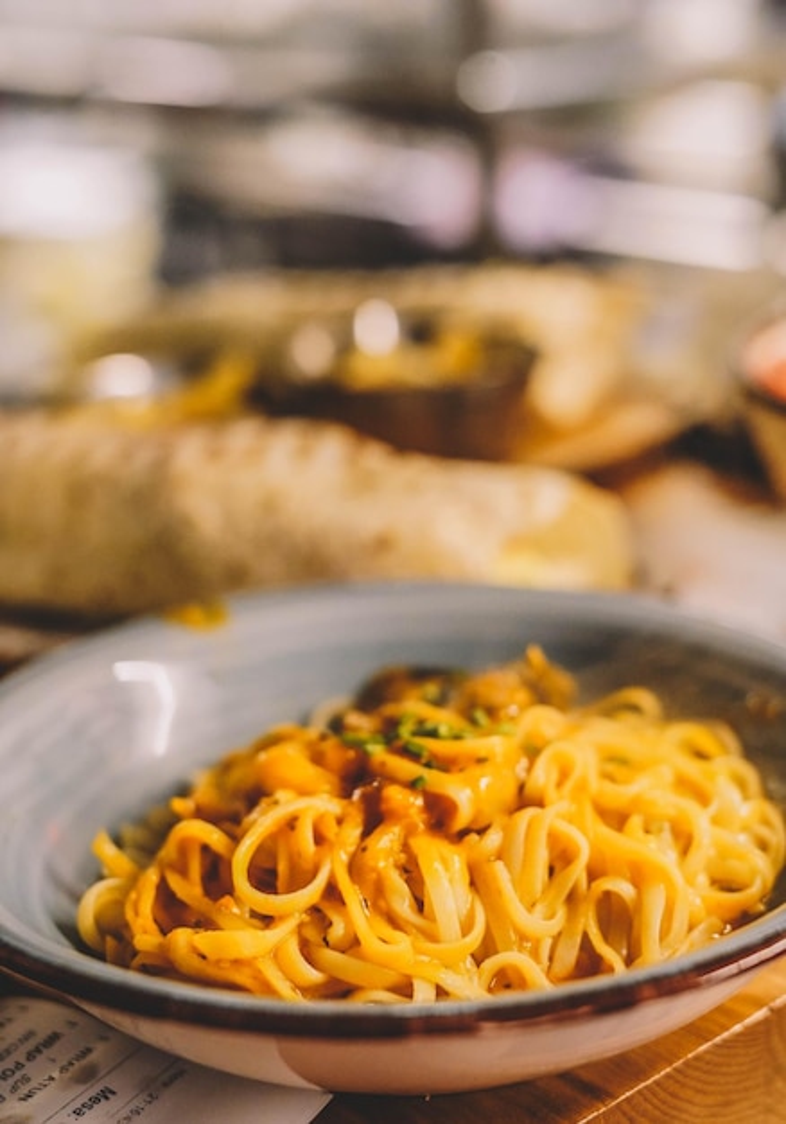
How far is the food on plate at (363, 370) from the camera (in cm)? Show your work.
Opposite edges: (88, 349), (694, 418)
Real size ≈ 26.0 cm
Size in the image = sqrt((694 - 88)^2 + (418 - 349)^2) = 610 px
Focal length ≈ 2780 px
Depth = focal length * real size / size in the image = 2780 * 26.0 / 610 = 118.5 cm
